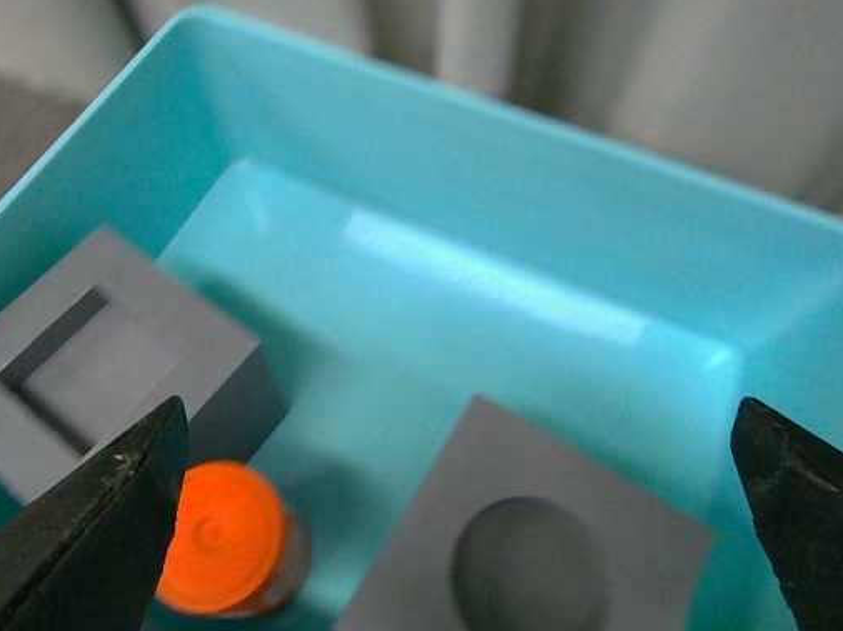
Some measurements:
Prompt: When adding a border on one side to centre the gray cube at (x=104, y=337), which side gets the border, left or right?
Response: Left

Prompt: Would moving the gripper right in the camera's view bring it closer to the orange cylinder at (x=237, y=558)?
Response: No

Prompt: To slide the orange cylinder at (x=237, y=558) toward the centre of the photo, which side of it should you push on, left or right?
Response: Left

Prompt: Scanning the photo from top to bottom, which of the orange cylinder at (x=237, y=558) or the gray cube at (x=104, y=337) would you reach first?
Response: The gray cube

